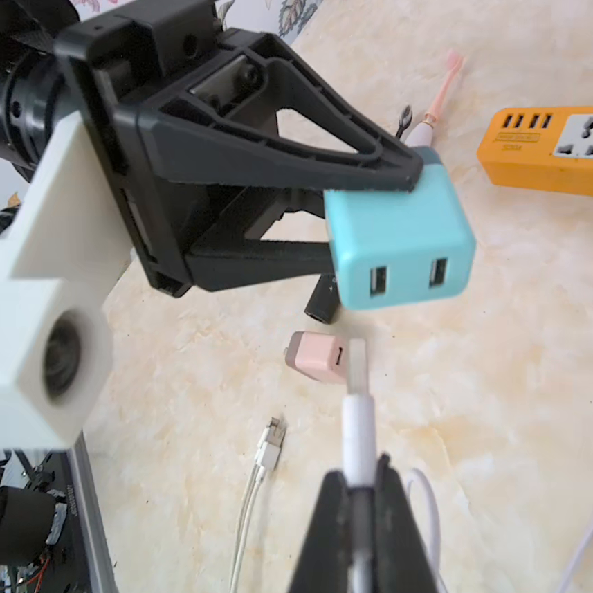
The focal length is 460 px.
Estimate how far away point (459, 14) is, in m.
0.515
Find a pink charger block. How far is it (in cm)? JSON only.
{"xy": [315, 351], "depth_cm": 34.5}
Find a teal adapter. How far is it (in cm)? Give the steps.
Position in the image: (398, 235)
Edges: (330, 242), (465, 216)
Span in the image = sqrt((465 - 330)^2 + (242 - 216)^2) = 137 px
Physical span ≈ 3.9 cm
Depth = focal length * physical span / span in the image = 460 * 3.9 / 137 = 13.1 cm
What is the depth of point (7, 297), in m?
0.102
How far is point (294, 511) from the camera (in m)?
0.341
